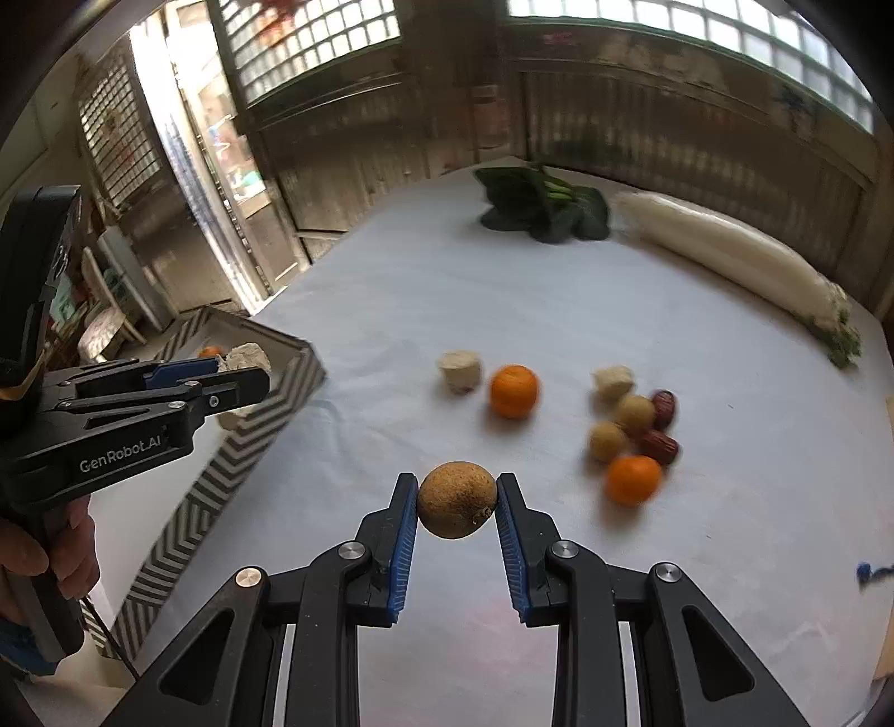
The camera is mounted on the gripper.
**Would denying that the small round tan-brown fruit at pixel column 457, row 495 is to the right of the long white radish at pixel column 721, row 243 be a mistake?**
No

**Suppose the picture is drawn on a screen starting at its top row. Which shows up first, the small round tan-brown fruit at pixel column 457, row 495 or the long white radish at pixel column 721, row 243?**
The long white radish

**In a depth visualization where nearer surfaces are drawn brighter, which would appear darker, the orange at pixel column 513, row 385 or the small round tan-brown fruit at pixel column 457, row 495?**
The orange

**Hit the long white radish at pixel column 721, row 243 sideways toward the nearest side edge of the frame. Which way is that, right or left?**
Right

